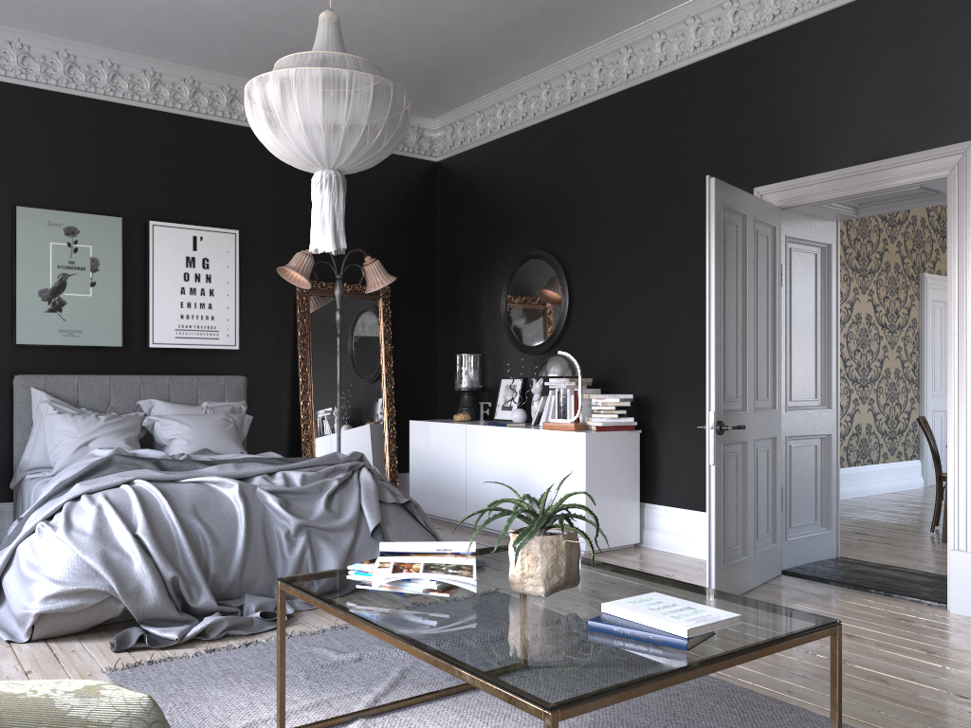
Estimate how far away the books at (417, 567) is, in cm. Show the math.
Edge pixels: (374, 563), (476, 566)
True size ≈ 32.8 cm
Apparent size = √((476 − 374)² + (566 − 563)²) = 102 px
Focal length ≈ 840 px
Depth = focal length × true size / apparent size = 840 × 32.8 / 102 = 270.1 cm
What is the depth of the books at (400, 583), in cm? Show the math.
Edge pixels: (348, 578), (453, 586)
True size ≈ 34.2 cm
Apparent size = √((453 − 348)² + (586 − 578)²) = 105 px
Depth = focal length × true size / apparent size = 840 × 34.2 / 105 = 273.6 cm
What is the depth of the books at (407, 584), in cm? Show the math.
Edge pixels: (346, 578), (454, 586)
True size ≈ 35.3 cm
Apparent size = √((454 − 346)² + (586 − 578)²) = 108 px
Depth = focal length × true size / apparent size = 840 × 35.3 / 108 = 274.6 cm
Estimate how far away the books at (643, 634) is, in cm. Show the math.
Edge pixels: (587, 622), (702, 641)
True size ≈ 31.3 cm
Apparent size = √((702 − 587)² + (641 − 622)²) = 117 px
Depth = focal length × true size / apparent size = 840 × 31.3 / 117 = 224.7 cm
